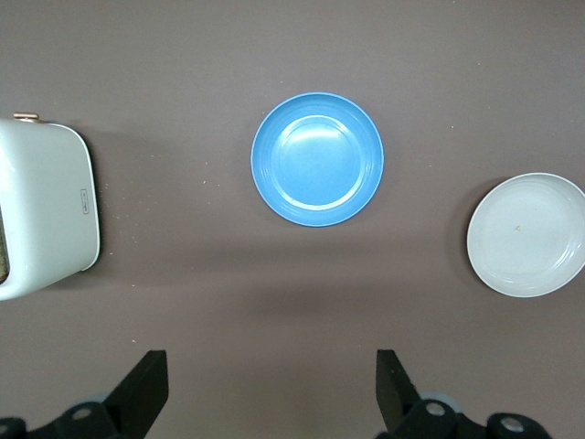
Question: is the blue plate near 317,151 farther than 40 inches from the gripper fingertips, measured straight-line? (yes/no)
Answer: no

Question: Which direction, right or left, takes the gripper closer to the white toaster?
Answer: left

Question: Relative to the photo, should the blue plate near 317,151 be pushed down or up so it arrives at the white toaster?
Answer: down

